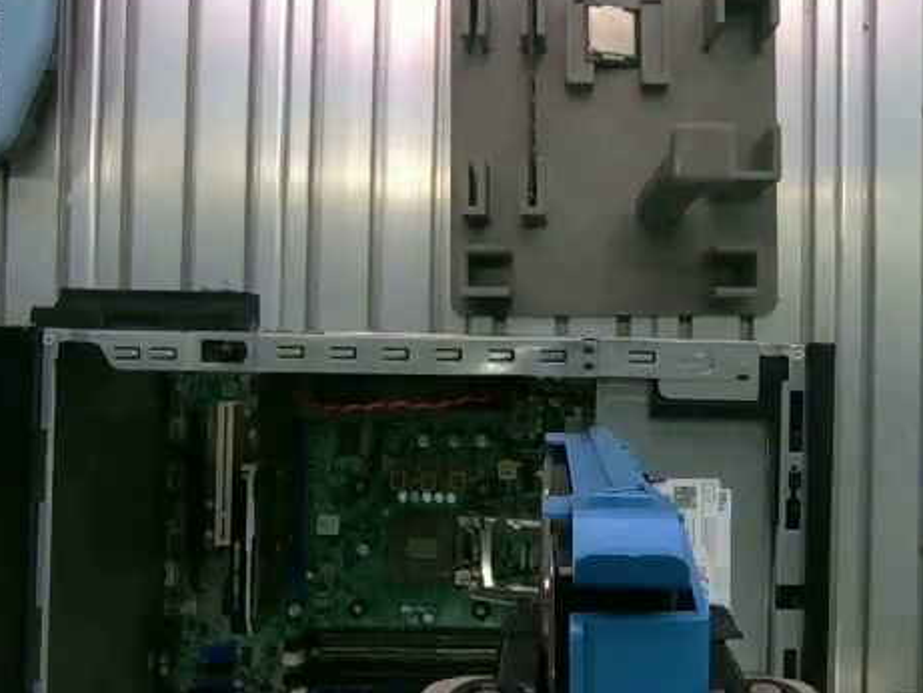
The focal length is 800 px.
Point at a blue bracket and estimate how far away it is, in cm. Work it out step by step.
Position in the image: (637, 661)
Endpoints: (570, 618), (708, 606)
Apparent size = sqrt((708 - 570)**2 + (618 - 606)**2) = 139 px
Actual size ~ 2.1 cm
Depth = focal length * actual size / apparent size = 800 * 2.1 / 139 = 12.1 cm
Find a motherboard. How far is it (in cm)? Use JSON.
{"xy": [353, 537], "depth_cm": 48.7}
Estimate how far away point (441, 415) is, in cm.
49.0
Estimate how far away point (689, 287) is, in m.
0.507
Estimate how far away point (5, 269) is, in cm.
50.4
